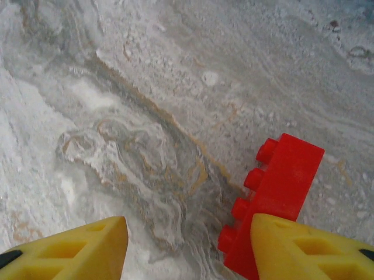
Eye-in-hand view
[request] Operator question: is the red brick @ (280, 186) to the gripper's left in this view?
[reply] No
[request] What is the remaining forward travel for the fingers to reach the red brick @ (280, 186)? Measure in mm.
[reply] 11
